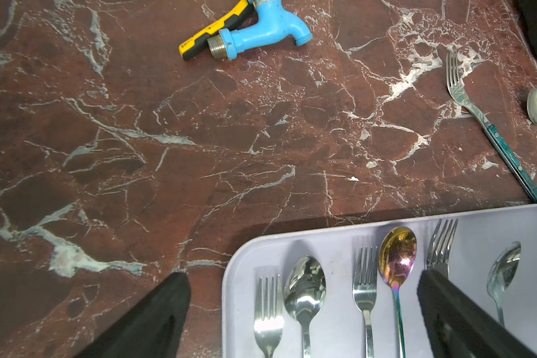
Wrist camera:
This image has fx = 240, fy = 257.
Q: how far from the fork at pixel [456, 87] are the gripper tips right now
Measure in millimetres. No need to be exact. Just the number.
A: 320
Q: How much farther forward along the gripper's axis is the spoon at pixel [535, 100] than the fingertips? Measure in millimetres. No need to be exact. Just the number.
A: 249
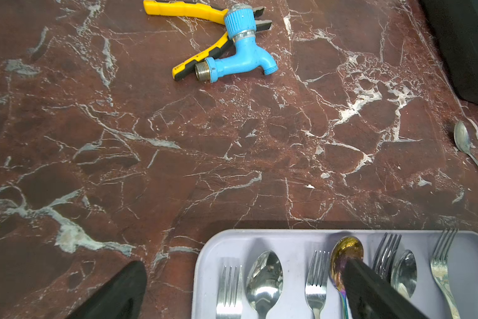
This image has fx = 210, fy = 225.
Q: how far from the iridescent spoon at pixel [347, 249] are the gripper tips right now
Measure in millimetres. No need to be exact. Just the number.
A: 170
